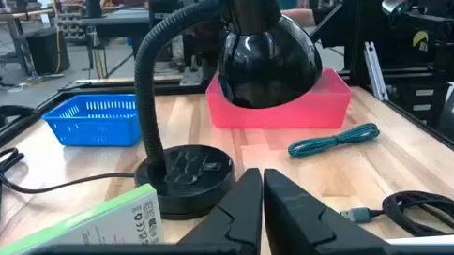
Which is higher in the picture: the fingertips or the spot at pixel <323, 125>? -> the spot at pixel <323, 125>
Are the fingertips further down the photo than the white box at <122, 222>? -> no
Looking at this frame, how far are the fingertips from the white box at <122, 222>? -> 18.0 cm
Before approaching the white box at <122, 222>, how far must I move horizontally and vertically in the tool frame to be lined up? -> 10.2 cm to the left; 10.1 cm down
